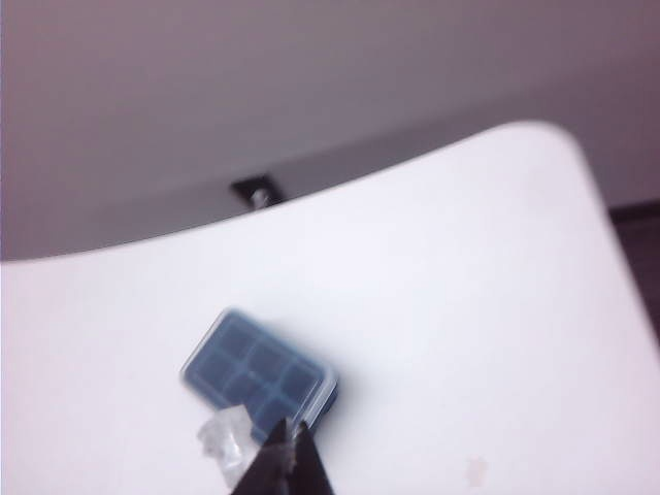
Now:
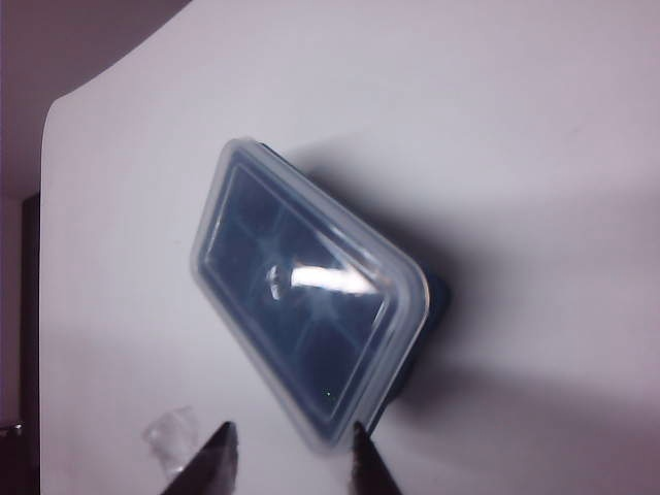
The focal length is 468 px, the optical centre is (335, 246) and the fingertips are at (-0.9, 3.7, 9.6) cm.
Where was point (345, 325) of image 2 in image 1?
[290, 398]
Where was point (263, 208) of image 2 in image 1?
[238, 344]
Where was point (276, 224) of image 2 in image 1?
[250, 351]
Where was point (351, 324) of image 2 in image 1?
[294, 397]
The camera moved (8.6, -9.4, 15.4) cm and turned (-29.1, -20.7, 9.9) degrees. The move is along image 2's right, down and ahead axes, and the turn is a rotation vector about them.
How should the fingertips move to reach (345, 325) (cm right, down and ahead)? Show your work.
Match in image 1: (290, 398)
Lens distortion: small
With the camera's turn undone = (290, 398) rotated by (29.1, 20.7, -9.9) degrees = (470, 144)
Disparity in y = 144 - 325 = -181 px
Pixels from centre = 144 - 246 = -102 px
Depth = (focal length · move down - pixels from centre · move ahead) / disparity = (468 · (-9.4) - (-102) · 15.4) / (-181) = (-4399.2 - (-1570.8)) / (-181) = -2828.4 / (-181) = 15.6 cm
Right of the camera = (x - centre x) · depth / focal length = (345 - 335) · 15.6 / 468 = 0.3 cm
Down from the camera = (y - centre y) · depth / focal length = (325 - 246) · 15.6 / 468 = 2.6 cm
Offset = (right, down, depth) - fingertips = (0.3, 2.6, 15.6) - (-0.9, 3.7, 9.6) = (1.2, -1.1, 6.0) cm
Would closing now pinch that exact spot? no
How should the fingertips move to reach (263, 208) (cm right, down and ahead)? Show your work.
Match in image 1: (238, 344)
Lens distortion: small
With the camera's turn undone = (238, 344) rotated by (29.1, 20.7, -9.9) degrees = (409, 99)
Disparity in x = 409 - 263 = 146 px
Pixels from centre = 409 - 335 = 74 px
Depth = (focal length · move right - pixels from centre · move ahead) / disparity = (468 · 8.6 - 74 · 15.4) / 146 = (4024.8 - 1139.6) / 146 = 2885.2 / 146 = 19.8 cm
Right of the camera = (x - centre x) · depth / focal length = (263 - 335) · 19.8 / 468 = -3.0 cm
Down from the camera = (y - centre y) · depth / focal length = (208 - 246) · 19.8 / 468 = -1.6 cm
Offset = (right, down, depth) - fingertips = (-3.0, -1.6, 19.8) - (-0.9, 3.7, 9.6) = (-2.1, -5.3, 10.2) cm
Would closing now pinch that exact spot? no
